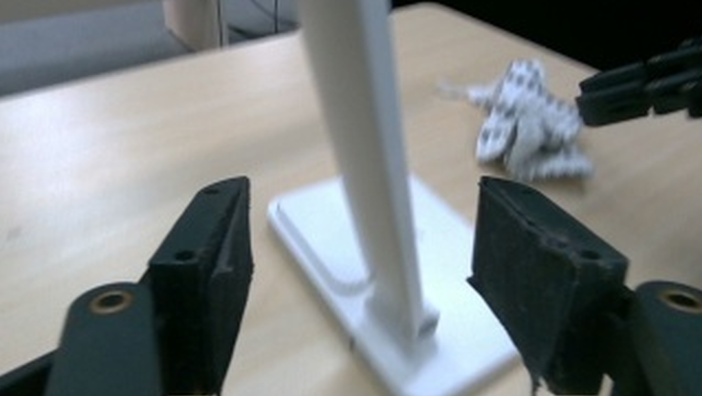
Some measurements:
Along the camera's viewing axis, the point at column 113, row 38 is 2111 millimetres out.
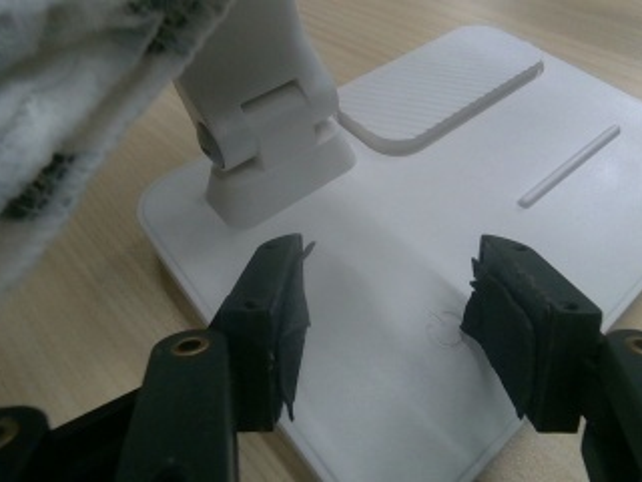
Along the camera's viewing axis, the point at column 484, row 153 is 142 millimetres out.
